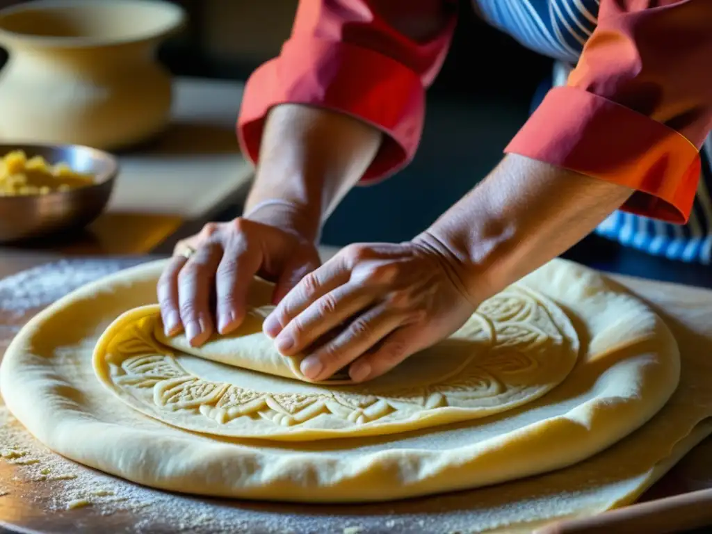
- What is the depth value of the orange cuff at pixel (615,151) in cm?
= 121
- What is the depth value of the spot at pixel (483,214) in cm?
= 126
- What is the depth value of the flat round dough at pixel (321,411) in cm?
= 121
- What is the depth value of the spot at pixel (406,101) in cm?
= 149
